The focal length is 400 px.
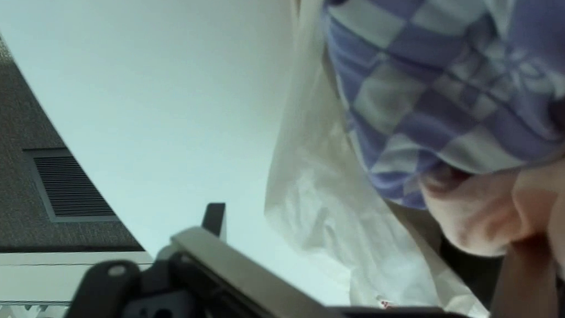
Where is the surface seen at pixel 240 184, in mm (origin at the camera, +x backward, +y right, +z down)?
(-202, -21, 13)

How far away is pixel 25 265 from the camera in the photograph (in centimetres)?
126.5

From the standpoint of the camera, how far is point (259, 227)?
0.703 feet

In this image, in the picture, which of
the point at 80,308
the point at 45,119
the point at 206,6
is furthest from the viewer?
the point at 45,119

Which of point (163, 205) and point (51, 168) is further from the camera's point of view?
point (51, 168)

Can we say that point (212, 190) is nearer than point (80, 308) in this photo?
No

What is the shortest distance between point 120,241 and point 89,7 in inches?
46.60

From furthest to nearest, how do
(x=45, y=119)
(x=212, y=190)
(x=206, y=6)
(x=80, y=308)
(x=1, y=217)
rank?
(x=1, y=217), (x=45, y=119), (x=212, y=190), (x=206, y=6), (x=80, y=308)

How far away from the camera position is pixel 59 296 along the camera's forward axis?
4.311ft

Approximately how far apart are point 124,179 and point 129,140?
24mm

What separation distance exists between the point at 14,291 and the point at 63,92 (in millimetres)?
1463

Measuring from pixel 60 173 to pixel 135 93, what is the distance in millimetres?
1075

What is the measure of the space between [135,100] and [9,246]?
53.92 inches

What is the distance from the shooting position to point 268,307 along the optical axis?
8.5 centimetres

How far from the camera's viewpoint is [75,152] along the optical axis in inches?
7.77

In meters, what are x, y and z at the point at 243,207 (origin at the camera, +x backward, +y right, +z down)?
(-0.208, -0.020, 0.025)

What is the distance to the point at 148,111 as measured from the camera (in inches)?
7.29

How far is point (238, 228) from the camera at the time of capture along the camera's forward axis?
215mm

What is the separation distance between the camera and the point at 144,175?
202mm

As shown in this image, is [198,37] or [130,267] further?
[198,37]

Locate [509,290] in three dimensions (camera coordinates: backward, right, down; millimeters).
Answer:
(-97, 52, 30)

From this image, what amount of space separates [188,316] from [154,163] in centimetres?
10.3

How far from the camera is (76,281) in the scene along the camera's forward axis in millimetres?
1283
